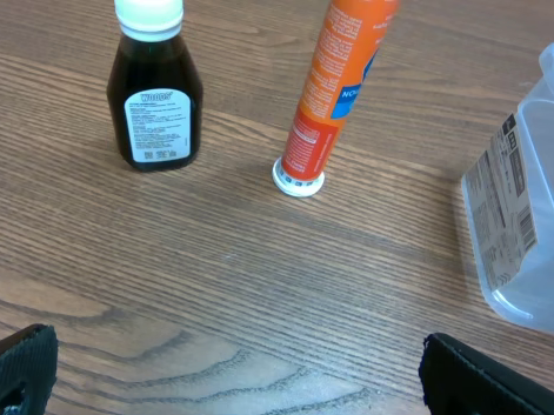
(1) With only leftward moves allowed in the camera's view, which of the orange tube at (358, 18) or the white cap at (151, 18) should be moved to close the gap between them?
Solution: the orange tube
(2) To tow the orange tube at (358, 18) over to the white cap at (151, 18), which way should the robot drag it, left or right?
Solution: left
